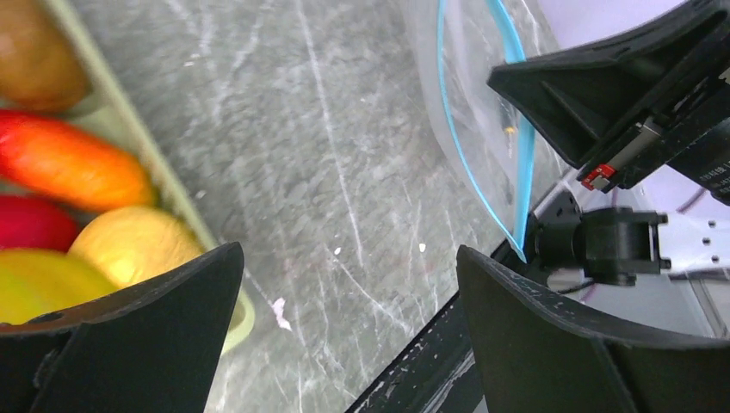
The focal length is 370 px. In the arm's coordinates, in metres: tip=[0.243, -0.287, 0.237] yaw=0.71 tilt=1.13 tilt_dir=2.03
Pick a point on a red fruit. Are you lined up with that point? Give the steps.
Red fruit: pixel (36, 225)
Spot straight below the gripper: (245, 265)
Gap right in the picture ≈ -0.140 m
Gap up in the picture ≈ 0.019 m
Picture right, in the arm's axes = (cos(yaw), sin(yaw)) = (cos(0.71), sin(0.71)) = (0.758, 0.652)
Picture up, in the arm's axes = (-sin(yaw), cos(yaw)) = (-0.652, 0.758)
Move = gap right * picture right + gap up * picture up = -0.140 * (0.758, 0.652) + 0.019 * (-0.652, 0.758) = (-0.119, -0.077) m
Target = tip + move = (0.243, -0.287) + (-0.119, -0.077) = (0.124, -0.364) m
Length of the move = sqrt((-0.119)^2 + (-0.077)^2) = 0.142 m
Lined up (within 0.02 m)? 0.142 >= 0.02, so no
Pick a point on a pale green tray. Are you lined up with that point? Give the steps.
Pale green tray: pixel (105, 114)
Spot straight below the gripper: (245, 265)
Gap right in the picture ≈ -0.123 m
Gap up in the picture ≈ 0.120 m
Picture right, in the arm's axes = (cos(yaw), sin(yaw)) = (cos(0.71), sin(0.71)) = (0.758, 0.652)
Picture up, in the arm's axes = (-sin(yaw), cos(yaw)) = (-0.652, 0.758)
Move = gap right * picture right + gap up * picture up = -0.123 * (0.758, 0.652) + 0.120 * (-0.652, 0.758) = (-0.171, 0.011) m
Target = tip + move = (0.243, -0.287) + (-0.171, 0.011) = (0.072, -0.276) m
Length of the move = sqrt((-0.171)^2 + 0.011^2) = 0.171 m
Lined up (within 0.02 m)? 0.171 >= 0.02, so no
